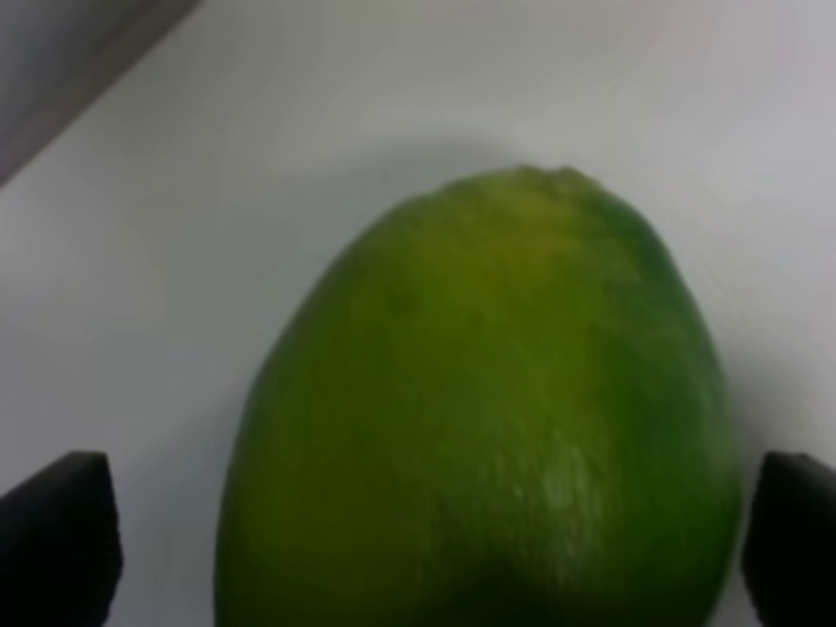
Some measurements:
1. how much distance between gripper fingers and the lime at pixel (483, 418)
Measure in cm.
3.9
